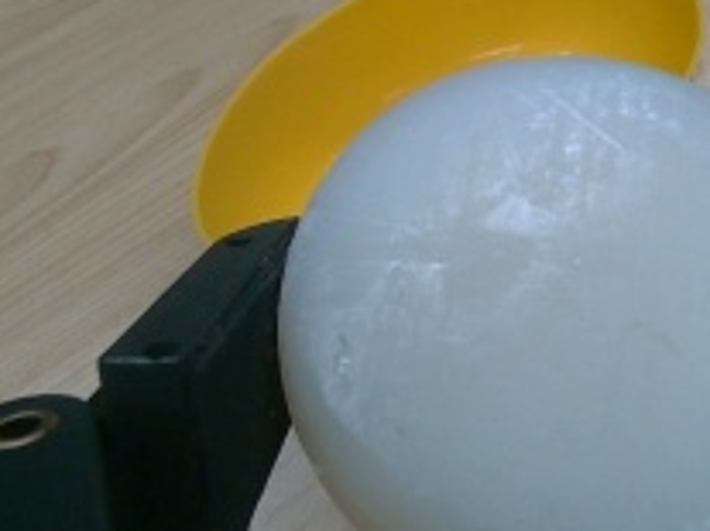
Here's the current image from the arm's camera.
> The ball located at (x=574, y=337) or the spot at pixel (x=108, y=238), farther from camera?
That's the spot at pixel (x=108, y=238).
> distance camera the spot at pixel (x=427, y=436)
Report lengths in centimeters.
Looks like 7.2 centimeters.
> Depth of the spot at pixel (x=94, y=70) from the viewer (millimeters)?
259 millimeters, roughly.
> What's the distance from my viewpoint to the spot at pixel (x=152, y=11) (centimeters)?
The depth is 26.8 centimeters.
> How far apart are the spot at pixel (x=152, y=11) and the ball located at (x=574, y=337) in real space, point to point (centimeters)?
Roughly 23.6 centimeters.
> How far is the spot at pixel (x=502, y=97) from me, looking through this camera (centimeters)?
About 8.3 centimeters from the camera.
